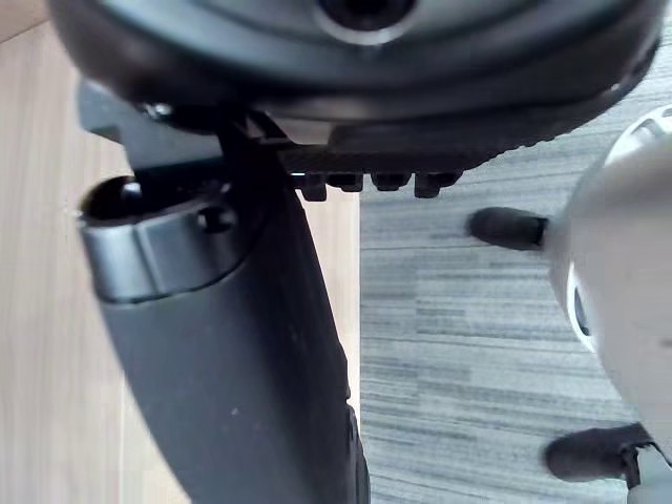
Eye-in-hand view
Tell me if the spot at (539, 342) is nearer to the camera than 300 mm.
No.
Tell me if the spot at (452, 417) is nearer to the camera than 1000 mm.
Yes.
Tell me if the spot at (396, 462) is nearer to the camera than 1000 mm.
Yes.
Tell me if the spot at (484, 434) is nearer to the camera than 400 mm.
No.
